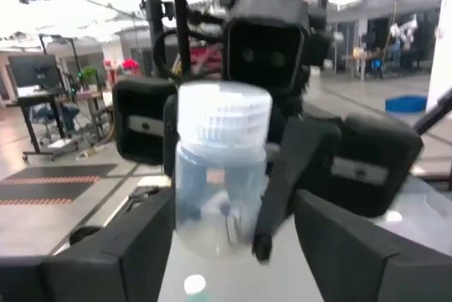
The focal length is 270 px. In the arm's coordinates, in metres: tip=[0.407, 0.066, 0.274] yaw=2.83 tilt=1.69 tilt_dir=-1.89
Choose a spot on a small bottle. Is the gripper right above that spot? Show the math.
Small bottle: at (223, 107)
Where the gripper would land: (236, 211)
Error right in the picture ≈ -0.001 m
Error up in the picture ≈ -0.006 m, ignoring height (the point only appears above the landing spot because of the viewpoint)
Picture right, in the arm's axes = (cos(yaw), sin(yaw)) = (cos(2.83), sin(2.83)) = (-0.952, 0.307)
Picture up, in the arm's axes = (-sin(yaw), cos(yaw)) = (-0.307, -0.952)
Move = error right · picture right + error up · picture up = -0.001 · (-0.952, 0.307) + (-0.006) · (-0.307, -0.952) = (0.003, 0.005) m
Goal = tip + move = (0.407, 0.066) + (0.003, 0.005) = (0.410, 0.071) m
Length of the move = √(0.003² + 0.005²) = 0.006 m
Lined up (within 0.02 m)? 0.006 < 0.02, so yes
